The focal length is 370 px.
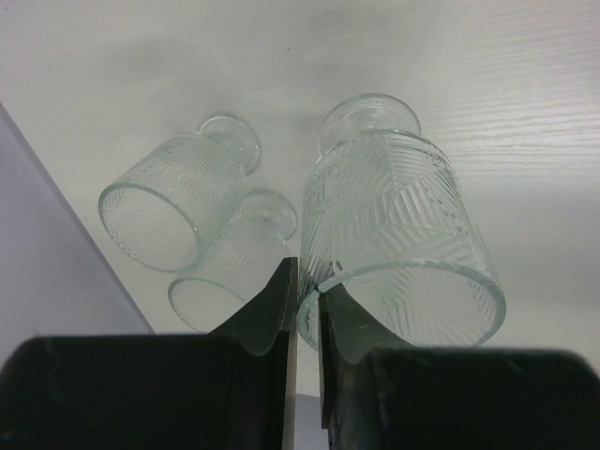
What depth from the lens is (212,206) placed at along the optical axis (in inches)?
8.62

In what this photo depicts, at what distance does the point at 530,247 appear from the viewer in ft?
0.923

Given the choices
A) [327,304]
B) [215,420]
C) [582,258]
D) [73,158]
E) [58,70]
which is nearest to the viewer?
[215,420]

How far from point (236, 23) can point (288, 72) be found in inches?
1.76

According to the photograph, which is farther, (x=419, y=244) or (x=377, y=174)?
(x=377, y=174)

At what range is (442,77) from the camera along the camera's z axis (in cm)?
22.5

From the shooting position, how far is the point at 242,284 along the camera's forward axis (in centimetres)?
23.9

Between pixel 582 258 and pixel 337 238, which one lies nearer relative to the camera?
pixel 337 238

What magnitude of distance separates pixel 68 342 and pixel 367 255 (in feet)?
0.290

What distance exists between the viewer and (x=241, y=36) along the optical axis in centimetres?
24.2

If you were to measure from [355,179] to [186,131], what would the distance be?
0.682ft

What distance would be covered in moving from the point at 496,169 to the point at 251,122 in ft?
0.590

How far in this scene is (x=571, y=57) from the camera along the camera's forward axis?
0.202m

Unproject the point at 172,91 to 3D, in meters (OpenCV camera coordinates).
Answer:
(-0.103, -0.104, 0.281)

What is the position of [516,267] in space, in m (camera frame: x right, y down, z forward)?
(0.172, 0.034, 0.296)

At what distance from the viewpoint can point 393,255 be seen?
10.9cm

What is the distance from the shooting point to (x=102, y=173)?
357mm

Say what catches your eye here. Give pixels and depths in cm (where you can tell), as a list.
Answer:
- grey side wall (38, 243): 40.6 cm
- ribbed wine glass (393, 234)
